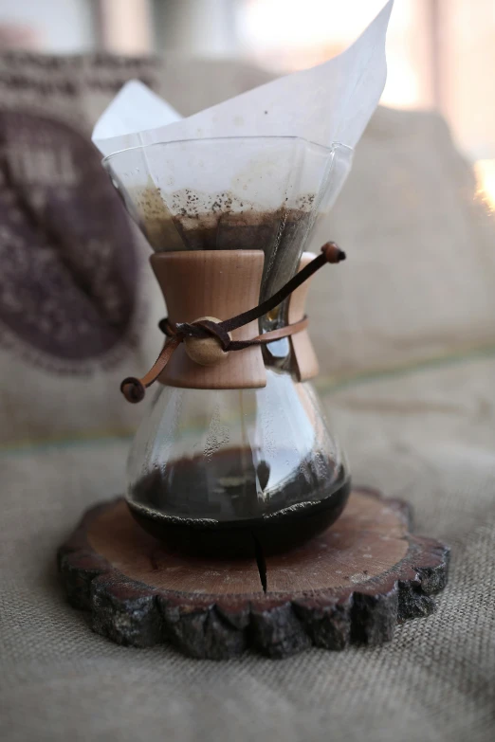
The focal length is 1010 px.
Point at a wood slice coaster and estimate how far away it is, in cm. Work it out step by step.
Pixel: (235, 594)
Opposite edges: (67, 588), (446, 580)
Size in the image = √((446 - 67)² + (588 - 580)²) = 379 px
Real size ≈ 18.5 cm
Distance from the camera = focal length · real size / size in the image = 1010 · 18.5 / 379 = 49.3 cm
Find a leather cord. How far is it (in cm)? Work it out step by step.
Pixel: (230, 324)
Opposite edges: (120, 389), (344, 258)
Size in the image = √((344 - 120)² + (389 - 258)²) = 259 px
Real size ≈ 12.8 cm
Distance from the camera = focal length · real size / size in the image = 1010 · 12.8 / 259 = 49.9 cm
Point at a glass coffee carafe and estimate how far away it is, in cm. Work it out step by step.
Pixel: (235, 430)
Opposite edges: (232, 140), (238, 552)
Size in the image = √((238 - 232)² + (552 - 140)²) = 412 px
Real size ≈ 20.8 cm
Distance from the camera = focal length · real size / size in the image = 1010 · 20.8 / 412 = 51.0 cm
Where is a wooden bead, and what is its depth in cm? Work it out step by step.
Pixel: (206, 348)
Opposite edges: (198, 317), (210, 365)
Size in the image = √((210 - 198)² + (365 - 317)²) = 49 px
Real size ≈ 2.4 cm
Distance from the camera = focal length · real size / size in the image = 1010 · 2.4 / 49 = 49.5 cm
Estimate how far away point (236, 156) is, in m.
0.489
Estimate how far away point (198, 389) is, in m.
0.518
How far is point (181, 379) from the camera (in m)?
0.518
